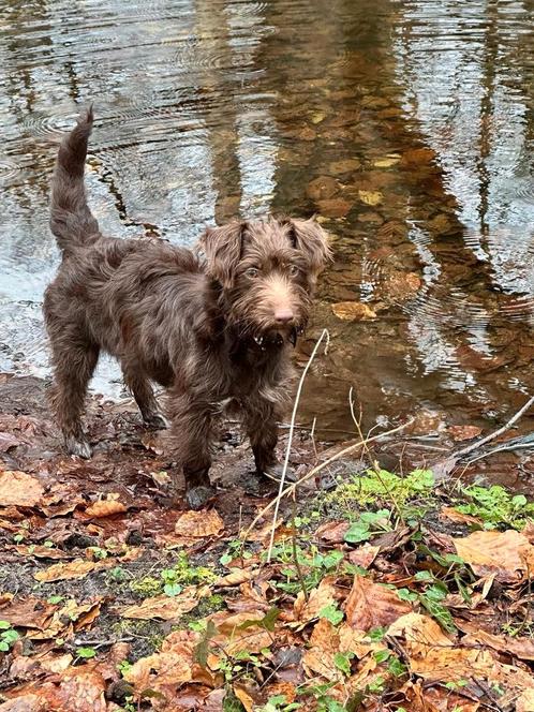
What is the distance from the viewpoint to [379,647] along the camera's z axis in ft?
9.02

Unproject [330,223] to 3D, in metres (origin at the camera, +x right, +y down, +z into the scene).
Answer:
(0.68, -1.40, 8.60)

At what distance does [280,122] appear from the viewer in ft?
37.3

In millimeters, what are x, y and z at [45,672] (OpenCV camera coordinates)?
(-766, 1097, 2811)

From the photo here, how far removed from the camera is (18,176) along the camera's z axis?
10133 millimetres

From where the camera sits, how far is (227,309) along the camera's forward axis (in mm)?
4379

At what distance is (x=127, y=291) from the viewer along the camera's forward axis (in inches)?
205

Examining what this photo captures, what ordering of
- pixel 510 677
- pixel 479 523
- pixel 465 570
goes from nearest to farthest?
pixel 510 677, pixel 465 570, pixel 479 523

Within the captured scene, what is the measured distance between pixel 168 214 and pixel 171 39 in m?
7.76

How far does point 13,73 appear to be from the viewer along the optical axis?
1339 centimetres

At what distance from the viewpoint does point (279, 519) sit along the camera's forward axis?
4254mm

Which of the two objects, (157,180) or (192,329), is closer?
(192,329)

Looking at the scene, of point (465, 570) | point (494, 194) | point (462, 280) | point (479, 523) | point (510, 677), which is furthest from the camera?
point (494, 194)

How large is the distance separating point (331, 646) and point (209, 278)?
225 cm

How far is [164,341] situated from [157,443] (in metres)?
1.17

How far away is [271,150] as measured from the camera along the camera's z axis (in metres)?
10.4

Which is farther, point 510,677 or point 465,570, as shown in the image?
point 465,570

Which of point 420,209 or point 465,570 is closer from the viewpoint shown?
point 465,570

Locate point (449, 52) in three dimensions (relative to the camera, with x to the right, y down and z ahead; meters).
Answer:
(3.08, -5.12, 13.69)

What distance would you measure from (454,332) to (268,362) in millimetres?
2705

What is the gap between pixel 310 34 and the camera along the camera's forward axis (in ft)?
49.0

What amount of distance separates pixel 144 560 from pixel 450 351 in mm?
3592

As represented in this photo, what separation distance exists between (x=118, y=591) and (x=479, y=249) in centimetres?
566
